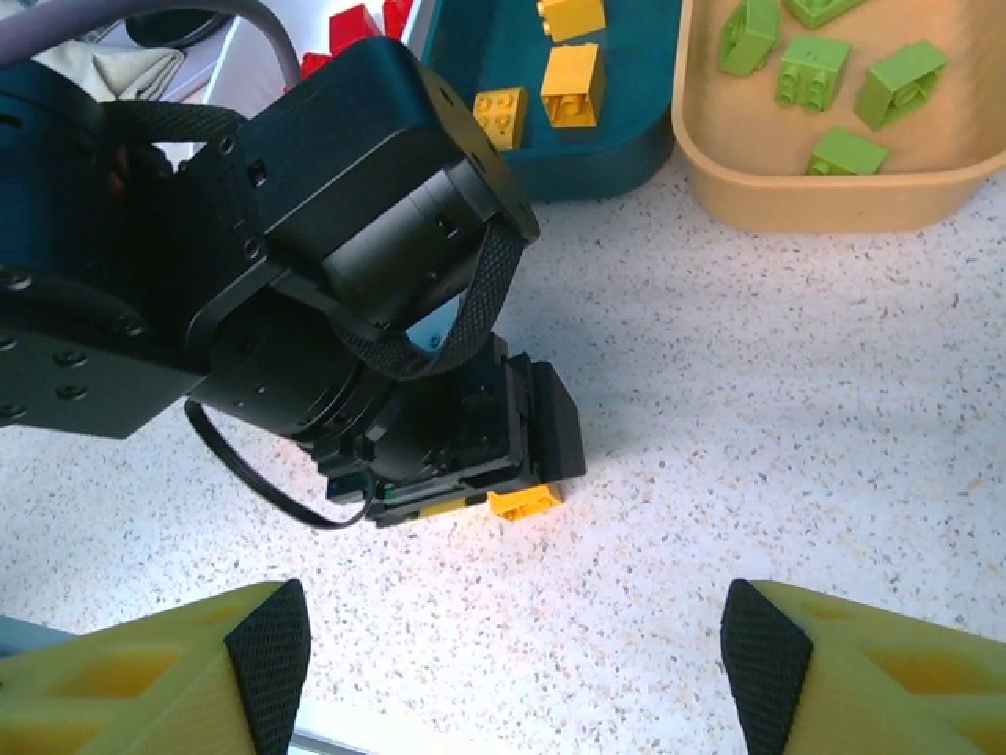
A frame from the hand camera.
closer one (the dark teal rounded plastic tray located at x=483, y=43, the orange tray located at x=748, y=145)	the orange tray
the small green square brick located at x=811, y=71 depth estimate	33.7 cm
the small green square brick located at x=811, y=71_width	3.3 cm
